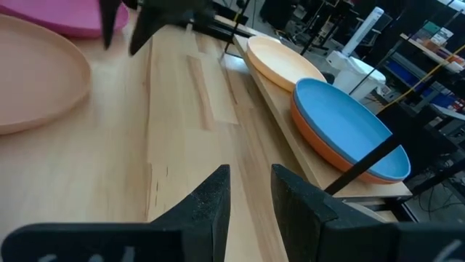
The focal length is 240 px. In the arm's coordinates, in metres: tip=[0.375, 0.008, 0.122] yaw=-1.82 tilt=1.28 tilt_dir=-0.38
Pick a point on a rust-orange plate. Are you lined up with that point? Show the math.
Rust-orange plate: at (328, 151)
Spot straight below the gripper: below the image
Error right in the image ≈ 0.143 m
Error up in the image ≈ 0.134 m
Image right, in the arm's axes = (cos(yaw), sin(yaw)) = (cos(-1.82), sin(-1.82)) = (-0.247, -0.969)
Image up, in the arm's axes = (-sin(yaw), cos(yaw)) = (0.969, -0.247)
Move = error right × image right + error up × image up = 0.143 × (-0.247, -0.969) + 0.134 × (0.969, -0.247) = (0.095, -0.172) m
Goal = tip + move = (0.375, 0.008) + (0.095, -0.172) = (0.470, -0.164) m
Distance to move = √(0.095² + (-0.172)²) = 0.196 m
Lined up (within 0.02 m)? 0.196 ≥ 0.02, so no
